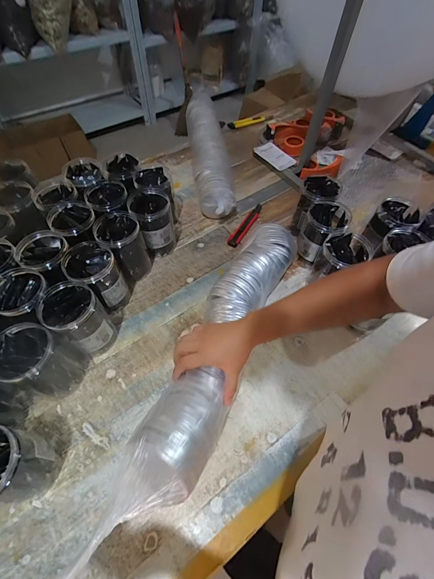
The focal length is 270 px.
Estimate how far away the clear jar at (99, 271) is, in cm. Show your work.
Edge pixels: (68, 250), (129, 298)
True size across the view ≈ 16.9 cm
Size in the image = sqrt((129 - 68)^2 + (298 - 250)^2) = 78 px
Distance from the camera = focal length * true size / size in the image = 270 * 16.9 / 78 = 58.5 cm
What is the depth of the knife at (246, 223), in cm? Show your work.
Edge pixels: (261, 206), (229, 246)
True size across the view ≈ 14.9 cm
Size in the image = sqrt((261 - 229)^2 + (246 - 206)^2) = 51 px
Distance from the camera = focal length * true size / size in the image = 270 * 14.9 / 51 = 78.9 cm
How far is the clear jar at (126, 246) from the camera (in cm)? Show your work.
Edge pixels: (100, 215), (149, 272)
True size across the view ≈ 17.7 cm
Size in the image = sqrt((149 - 100)^2 + (272 - 215)^2) = 75 px
Distance from the camera = focal length * true size / size in the image = 270 * 17.7 / 75 = 63.7 cm
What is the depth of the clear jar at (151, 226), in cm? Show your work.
Edge pixels: (137, 190), (168, 254)
True size across the view ≈ 17.9 cm
Size in the image = sqrt((168 - 137)^2 + (254 - 190)^2) = 71 px
Distance from the camera = focal length * true size / size in the image = 270 * 17.9 / 71 = 68.1 cm
